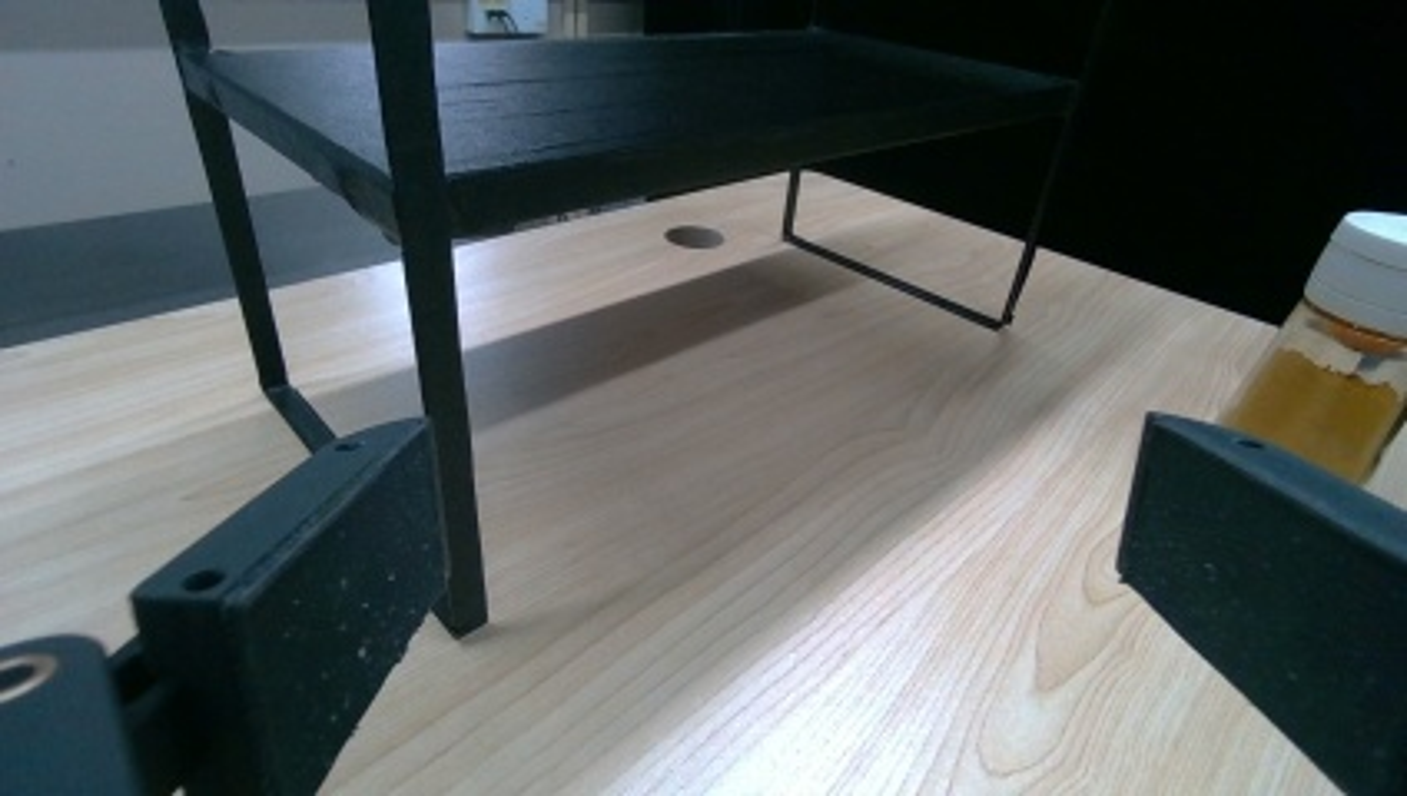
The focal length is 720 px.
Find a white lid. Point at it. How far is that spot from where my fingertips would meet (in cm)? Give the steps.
Where the fingertips would meet: pixel (769, 439), depth ≈ 11.2 cm
White lid: pixel (1355, 290), depth ≈ 34.1 cm
Forward = object depth - fingertip depth = 34.1 - 11.2 = 22.9 cm
Right of the fingertips ≈ 30.2 cm
Down from the fingertips ≈ -5.8 cm
Straight-line distance = √(forward² + right² + down²) = √(22.9² + 30.2² + (-5.8)²) = 38.3 cm
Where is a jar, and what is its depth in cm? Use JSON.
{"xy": [1322, 399], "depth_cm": 36.9}
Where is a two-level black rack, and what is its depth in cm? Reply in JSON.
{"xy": [466, 137], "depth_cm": 23.0}
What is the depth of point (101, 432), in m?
0.382
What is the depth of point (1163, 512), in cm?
8.9
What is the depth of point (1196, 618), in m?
0.084
